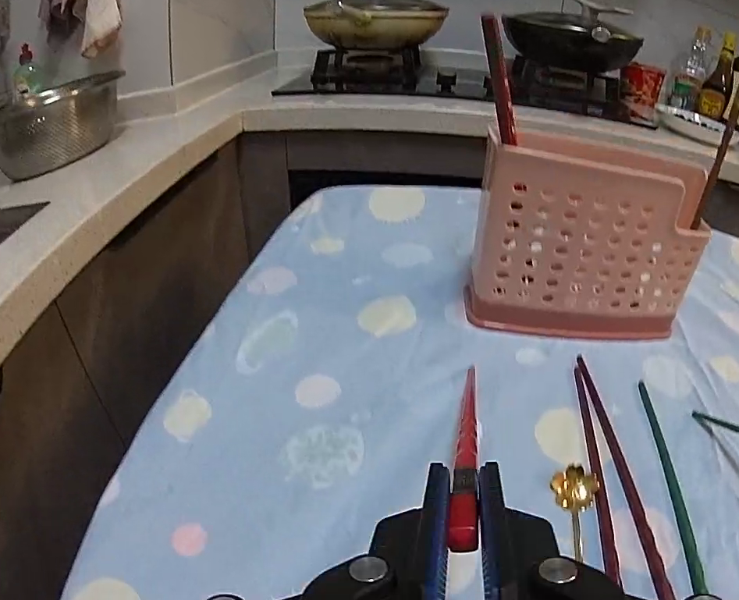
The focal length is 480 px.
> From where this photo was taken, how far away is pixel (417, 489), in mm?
roughly 254 mm
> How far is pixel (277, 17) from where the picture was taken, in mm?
roughly 1216 mm
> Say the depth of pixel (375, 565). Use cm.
roughly 7.7 cm
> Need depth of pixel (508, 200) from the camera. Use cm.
roughly 31.5 cm
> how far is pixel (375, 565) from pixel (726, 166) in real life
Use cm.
roughly 96.2 cm
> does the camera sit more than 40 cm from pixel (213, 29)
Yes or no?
yes
